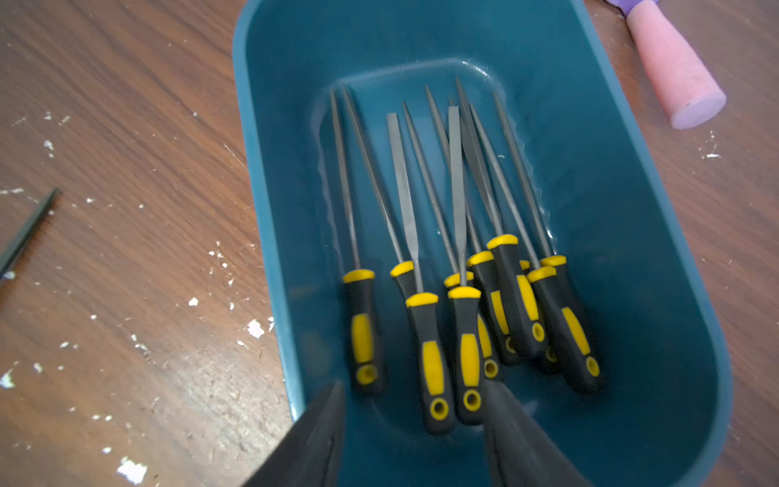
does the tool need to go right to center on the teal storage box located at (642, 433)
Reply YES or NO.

YES

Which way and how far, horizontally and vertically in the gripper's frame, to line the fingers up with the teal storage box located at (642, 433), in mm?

right 102 mm, down 35 mm

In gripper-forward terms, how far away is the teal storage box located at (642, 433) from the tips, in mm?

approx. 11 mm

